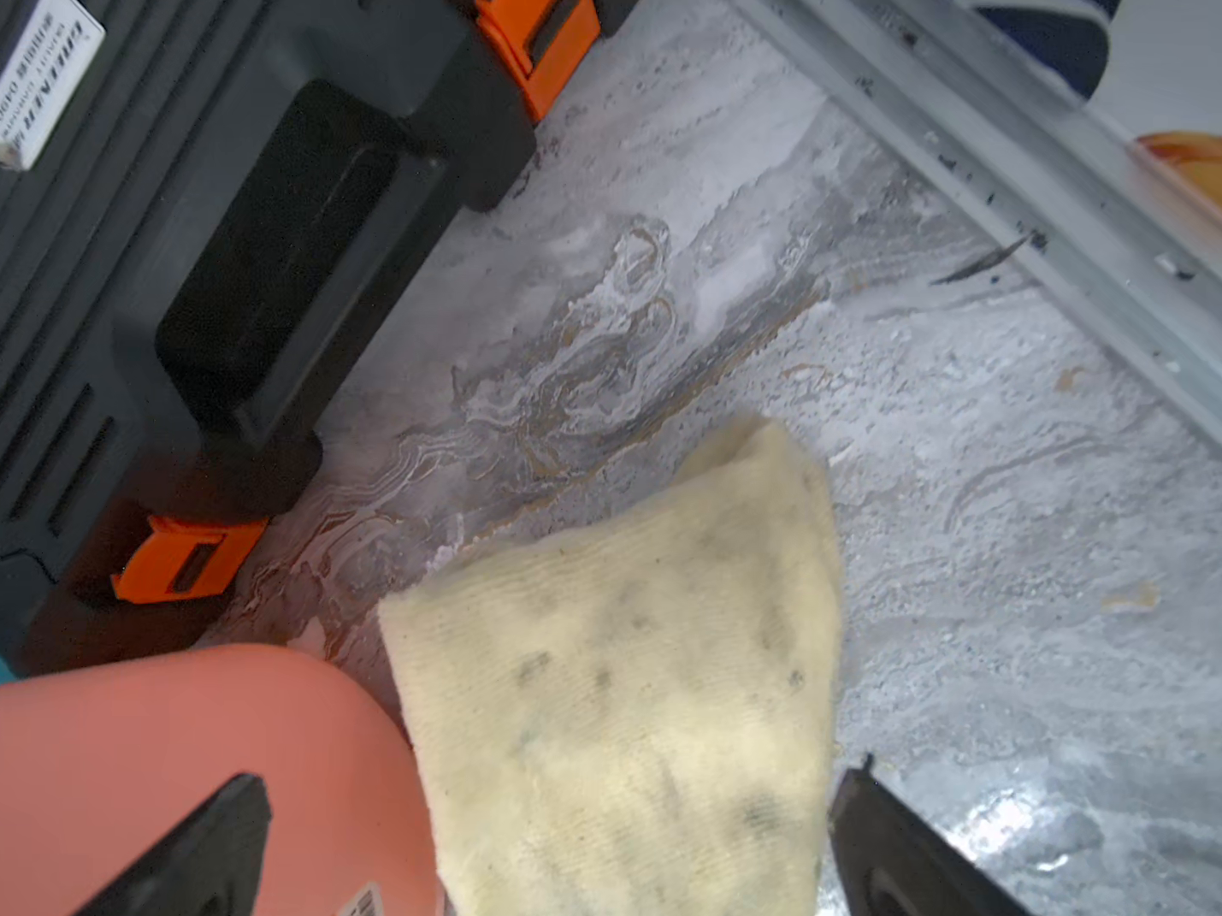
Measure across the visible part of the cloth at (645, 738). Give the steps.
Physical span ≈ 11.7 cm
Edges: (426, 792), (831, 694)
Apparent span = √((831 − 426)² + (792 − 694)²) = 417 px
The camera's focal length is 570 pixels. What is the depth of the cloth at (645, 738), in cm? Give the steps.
Depth = focal length × physical span / apparent span = 570 × 11.7 / 417 = 16.0 cm
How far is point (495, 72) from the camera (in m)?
0.19
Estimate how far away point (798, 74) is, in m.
0.20
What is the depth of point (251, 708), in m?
0.17
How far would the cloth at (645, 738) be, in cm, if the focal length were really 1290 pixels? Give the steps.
Depth = focal length × physical span / apparent span = 1290 × 11.7 / 417 = 36.2 cm
